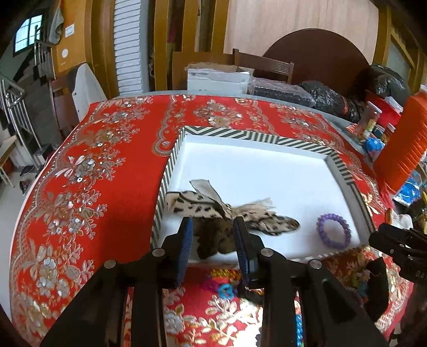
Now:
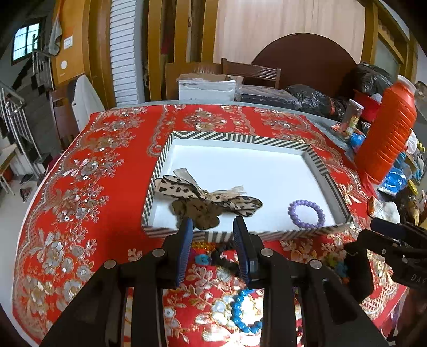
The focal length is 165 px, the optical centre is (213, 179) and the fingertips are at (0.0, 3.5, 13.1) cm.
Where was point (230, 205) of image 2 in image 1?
[261, 225]
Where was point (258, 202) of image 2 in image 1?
[293, 223]
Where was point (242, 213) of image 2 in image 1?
[271, 233]
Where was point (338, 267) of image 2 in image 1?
[361, 288]
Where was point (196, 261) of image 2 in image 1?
[219, 294]
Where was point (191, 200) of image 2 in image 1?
[214, 221]
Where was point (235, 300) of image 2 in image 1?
[260, 331]
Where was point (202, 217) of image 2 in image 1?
[226, 240]
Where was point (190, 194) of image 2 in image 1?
[212, 213]
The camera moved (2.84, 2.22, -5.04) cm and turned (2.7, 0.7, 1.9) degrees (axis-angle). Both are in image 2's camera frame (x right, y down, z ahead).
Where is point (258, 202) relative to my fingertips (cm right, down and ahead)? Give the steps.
Same point in image 1: (293, 223)
Lens distortion: too large to triangulate
Depth ≈ 20.9 cm
Right of the camera ≈ 5.8 cm
Down from the camera ≈ 3.1 cm
From the fingertips = (right, down, depth) − fingertips = (5.8, 3.1, 20.9) − (0.0, 3.5, 13.1) = (5.8, -0.4, 7.8) cm
If I closed now, would that point be between the fingertips? no
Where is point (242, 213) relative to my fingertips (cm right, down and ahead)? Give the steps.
Same point in image 1: (271, 233)
Lens distortion: too large to triangulate
Depth ≈ 23.5 cm
Right of the camera ≈ 4.2 cm
Down from the camera ≈ 5.1 cm
From the fingertips = (right, down, depth) − fingertips = (4.2, 5.1, 23.5) − (0.0, 3.5, 13.1) = (4.2, 1.6, 10.4) cm
If I closed now, would that point be between the fingertips? no
